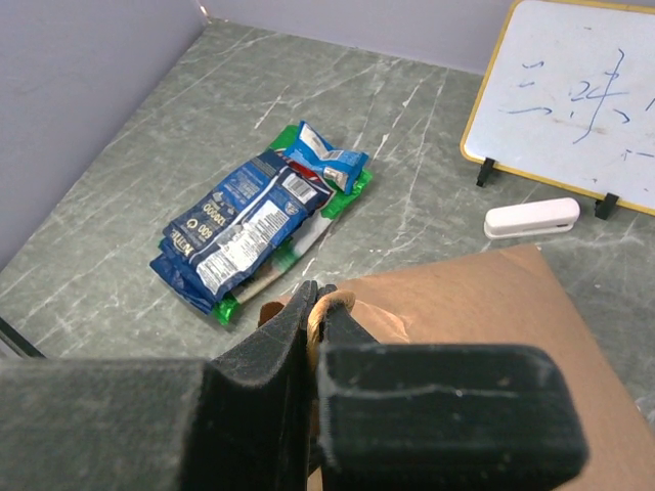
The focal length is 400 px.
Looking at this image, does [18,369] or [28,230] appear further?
[28,230]

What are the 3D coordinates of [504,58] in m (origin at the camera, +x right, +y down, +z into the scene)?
(0.217, -0.236, 0.512)

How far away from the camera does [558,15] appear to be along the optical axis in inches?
18.95

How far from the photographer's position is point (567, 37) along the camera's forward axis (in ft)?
1.57

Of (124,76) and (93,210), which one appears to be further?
(124,76)

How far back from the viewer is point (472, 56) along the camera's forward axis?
2.046 feet

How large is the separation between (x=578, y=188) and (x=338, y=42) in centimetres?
49.3

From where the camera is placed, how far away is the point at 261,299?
555 mm

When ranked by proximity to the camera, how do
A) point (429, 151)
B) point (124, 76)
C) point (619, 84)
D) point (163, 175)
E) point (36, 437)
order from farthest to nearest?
point (124, 76)
point (163, 175)
point (429, 151)
point (619, 84)
point (36, 437)

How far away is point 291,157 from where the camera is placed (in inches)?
22.94

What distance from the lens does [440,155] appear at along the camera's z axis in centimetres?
58.7

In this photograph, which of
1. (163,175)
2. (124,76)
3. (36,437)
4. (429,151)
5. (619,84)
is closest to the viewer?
(36,437)

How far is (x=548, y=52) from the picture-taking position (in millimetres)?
490

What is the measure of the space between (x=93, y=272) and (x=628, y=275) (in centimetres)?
75.4

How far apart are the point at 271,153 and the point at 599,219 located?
0.45m

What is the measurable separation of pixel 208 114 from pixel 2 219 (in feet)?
1.31

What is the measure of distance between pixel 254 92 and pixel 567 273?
1.928ft

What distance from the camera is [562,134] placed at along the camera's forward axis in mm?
492

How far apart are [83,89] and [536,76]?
2.472 feet

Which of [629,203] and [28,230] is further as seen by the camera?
[28,230]

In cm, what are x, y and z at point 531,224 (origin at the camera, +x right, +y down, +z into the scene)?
(23.5, -2.2, 47.8)

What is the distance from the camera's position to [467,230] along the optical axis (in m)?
0.53

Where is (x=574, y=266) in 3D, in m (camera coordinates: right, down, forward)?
(0.288, 0.029, 0.480)
